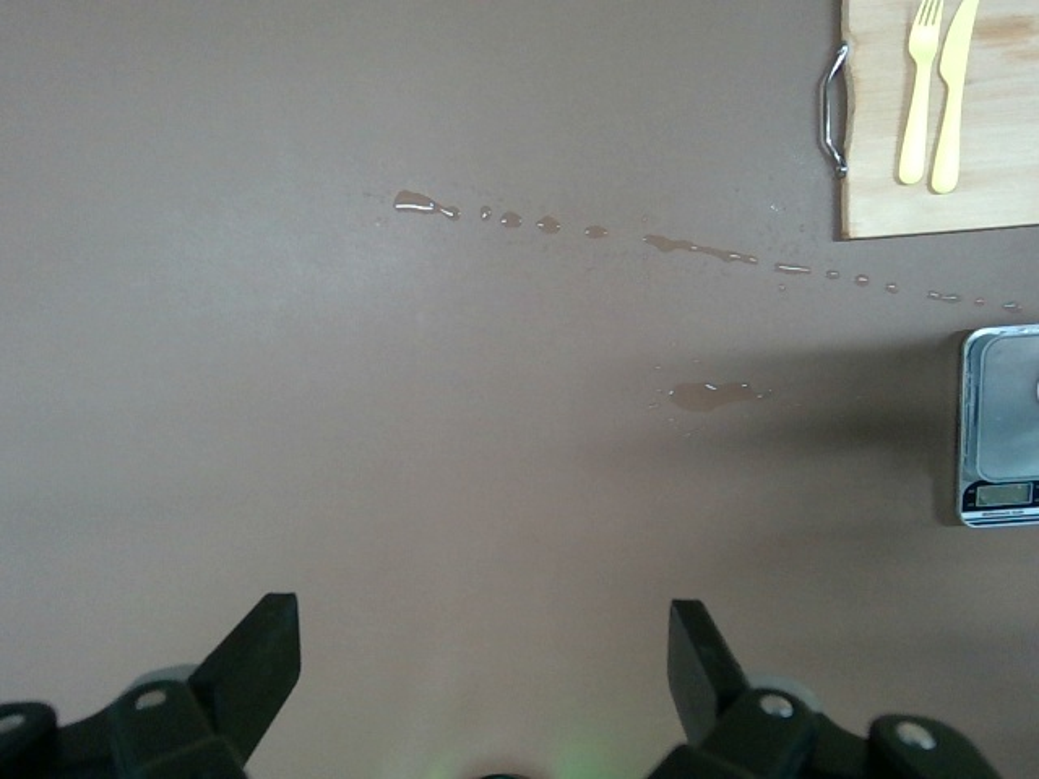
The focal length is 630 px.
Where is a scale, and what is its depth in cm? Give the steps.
Position in the image: (997, 453)
Opposite edges: (998, 328), (998, 525)
Size in the image = 525 - 328 = 197 px
Physical size ≈ 20.1 cm
Distance from the camera = focal length · physical size / size in the image = 630 · 20.1 / 197 = 64.3 cm
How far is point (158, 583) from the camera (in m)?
0.677
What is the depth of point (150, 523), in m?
0.665
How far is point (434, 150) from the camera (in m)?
0.598
